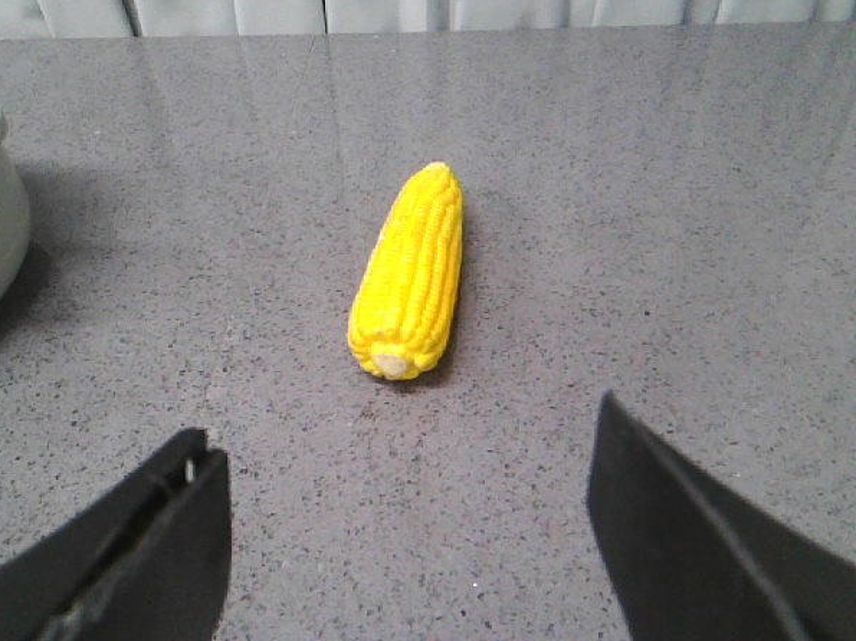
Is the corn at a distance of less than 0.5 m from the tips of the gripper fingers? (Y/N)
Y
